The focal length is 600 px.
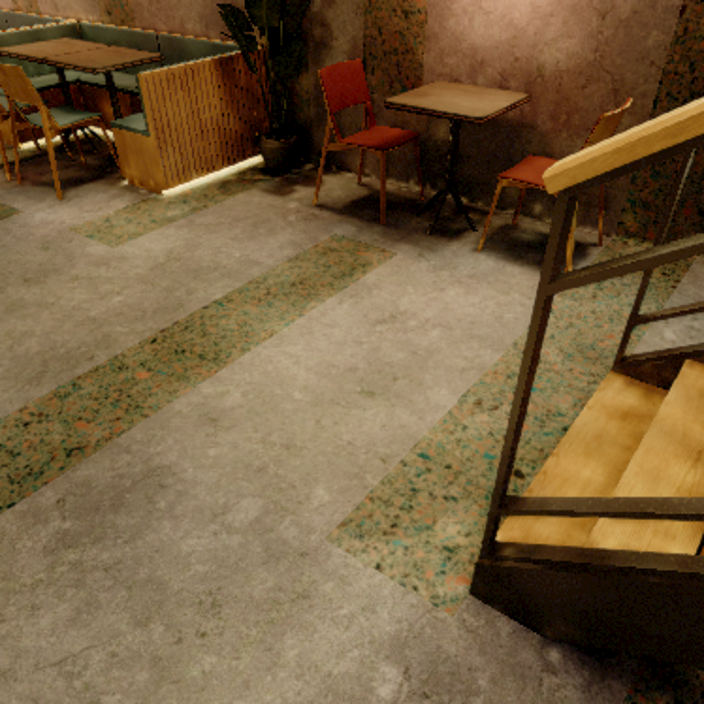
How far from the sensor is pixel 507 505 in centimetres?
160

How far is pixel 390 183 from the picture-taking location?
484cm

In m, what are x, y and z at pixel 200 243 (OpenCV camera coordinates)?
(-0.97, -0.67, 3.95)

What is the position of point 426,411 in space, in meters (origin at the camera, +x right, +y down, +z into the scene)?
(0.32, 0.26, 2.57)

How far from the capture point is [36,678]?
1604 mm

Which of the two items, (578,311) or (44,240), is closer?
(578,311)

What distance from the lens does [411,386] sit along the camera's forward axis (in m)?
2.71

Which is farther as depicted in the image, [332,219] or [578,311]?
[332,219]

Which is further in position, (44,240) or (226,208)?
(226,208)

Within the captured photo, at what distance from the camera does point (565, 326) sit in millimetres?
3123

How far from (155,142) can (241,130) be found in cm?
85

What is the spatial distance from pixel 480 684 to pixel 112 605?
1135 millimetres

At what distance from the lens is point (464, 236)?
4035mm

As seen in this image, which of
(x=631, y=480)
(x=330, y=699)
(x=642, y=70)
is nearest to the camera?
(x=330, y=699)

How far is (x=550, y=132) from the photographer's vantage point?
3.96m

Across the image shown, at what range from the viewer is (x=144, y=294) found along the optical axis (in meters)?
3.41

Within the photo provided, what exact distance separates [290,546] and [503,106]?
111 inches

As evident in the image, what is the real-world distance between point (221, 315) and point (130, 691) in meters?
2.00

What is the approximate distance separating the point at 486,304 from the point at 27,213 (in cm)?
327

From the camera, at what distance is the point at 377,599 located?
5.94 feet

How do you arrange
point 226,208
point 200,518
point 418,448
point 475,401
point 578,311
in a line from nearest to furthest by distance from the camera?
point 200,518 < point 418,448 < point 475,401 < point 578,311 < point 226,208

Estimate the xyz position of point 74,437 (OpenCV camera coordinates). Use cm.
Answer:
(-114, 36, 244)

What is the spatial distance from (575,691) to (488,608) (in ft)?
1.06
